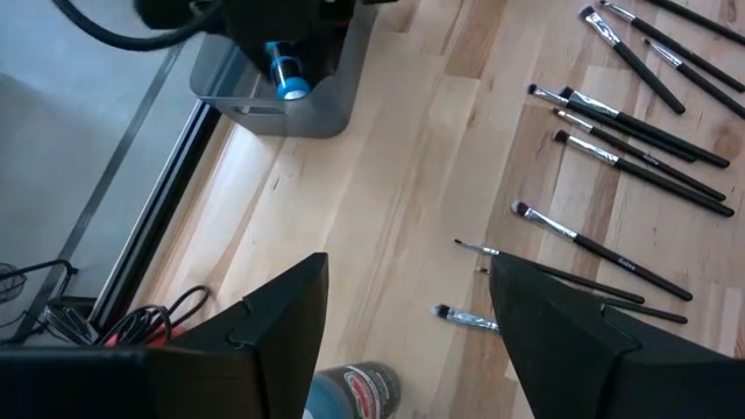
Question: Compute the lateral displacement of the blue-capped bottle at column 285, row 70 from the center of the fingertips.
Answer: left by 8.9 cm

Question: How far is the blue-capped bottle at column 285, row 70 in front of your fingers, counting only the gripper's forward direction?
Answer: 25.6 cm

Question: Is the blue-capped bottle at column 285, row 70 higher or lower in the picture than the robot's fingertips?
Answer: higher

